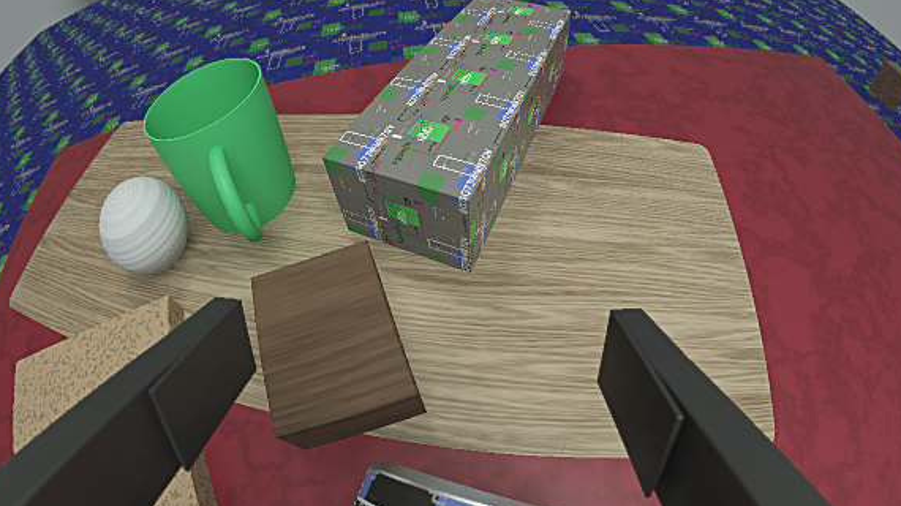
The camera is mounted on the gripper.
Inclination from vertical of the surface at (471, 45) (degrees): 90
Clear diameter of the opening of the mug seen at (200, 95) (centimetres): 8.1
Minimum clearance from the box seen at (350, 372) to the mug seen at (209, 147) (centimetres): 2.4
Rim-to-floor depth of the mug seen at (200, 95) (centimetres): 8.8
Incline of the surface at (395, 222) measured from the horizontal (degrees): 90
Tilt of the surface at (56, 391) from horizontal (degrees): 0
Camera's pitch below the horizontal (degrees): 56
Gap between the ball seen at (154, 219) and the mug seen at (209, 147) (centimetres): 0.5
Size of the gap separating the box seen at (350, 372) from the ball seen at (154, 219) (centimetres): 7.8
